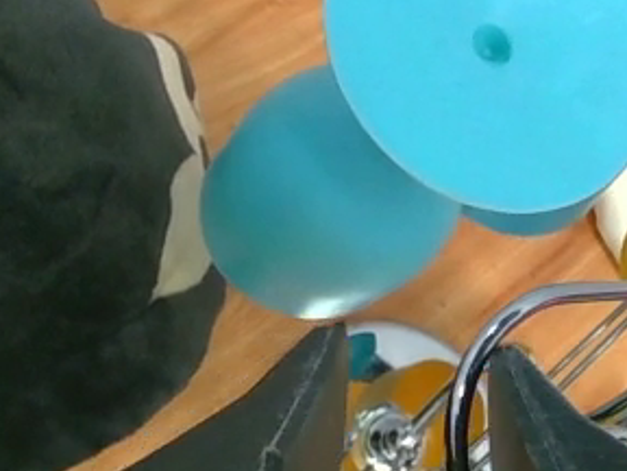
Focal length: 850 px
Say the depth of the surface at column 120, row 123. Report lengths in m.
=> That's 0.310 m.
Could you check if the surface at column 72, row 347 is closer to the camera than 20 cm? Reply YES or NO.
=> NO.
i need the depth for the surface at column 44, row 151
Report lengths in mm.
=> 286 mm from the camera.
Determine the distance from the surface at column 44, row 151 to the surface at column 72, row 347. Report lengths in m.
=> About 0.070 m, straight-line.
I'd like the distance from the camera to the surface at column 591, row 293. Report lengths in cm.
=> About 15.8 cm from the camera.
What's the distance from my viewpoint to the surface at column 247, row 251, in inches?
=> Depth: 11.3 in.
